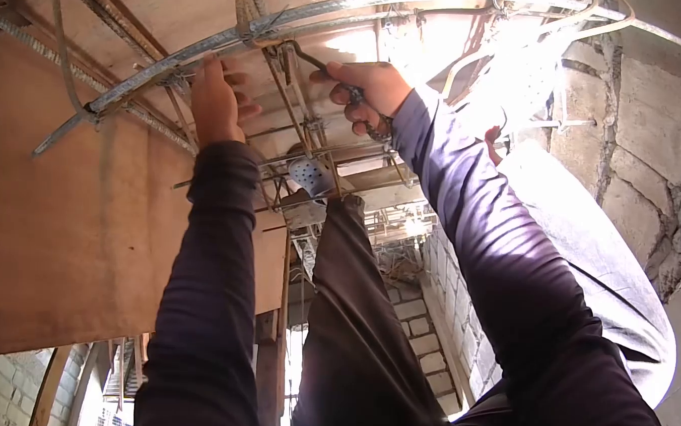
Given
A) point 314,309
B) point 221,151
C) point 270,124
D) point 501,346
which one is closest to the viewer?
point 501,346

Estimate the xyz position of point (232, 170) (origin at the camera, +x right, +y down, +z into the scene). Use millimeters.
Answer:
(-112, -46, 309)

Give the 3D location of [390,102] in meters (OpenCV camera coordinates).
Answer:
(0.050, -0.111, 0.295)

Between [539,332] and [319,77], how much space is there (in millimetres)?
357

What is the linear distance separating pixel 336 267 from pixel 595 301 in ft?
1.705

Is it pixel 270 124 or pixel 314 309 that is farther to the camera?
pixel 270 124

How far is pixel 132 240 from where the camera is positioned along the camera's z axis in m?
0.402

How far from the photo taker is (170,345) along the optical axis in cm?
21.7

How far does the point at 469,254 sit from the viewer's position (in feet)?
0.890

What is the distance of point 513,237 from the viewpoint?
241 mm

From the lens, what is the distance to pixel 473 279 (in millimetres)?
272

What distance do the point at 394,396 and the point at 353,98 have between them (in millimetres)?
408

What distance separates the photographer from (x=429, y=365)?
7.629ft

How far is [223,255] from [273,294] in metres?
0.873

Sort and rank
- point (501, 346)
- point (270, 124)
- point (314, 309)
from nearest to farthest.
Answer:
1. point (501, 346)
2. point (314, 309)
3. point (270, 124)

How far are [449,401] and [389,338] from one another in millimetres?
1951

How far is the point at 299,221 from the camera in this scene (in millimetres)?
1054

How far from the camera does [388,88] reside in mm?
293

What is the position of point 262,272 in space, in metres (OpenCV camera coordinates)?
(-0.302, 0.227, 1.153)

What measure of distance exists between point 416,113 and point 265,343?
2.928 ft

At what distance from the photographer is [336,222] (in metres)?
0.825
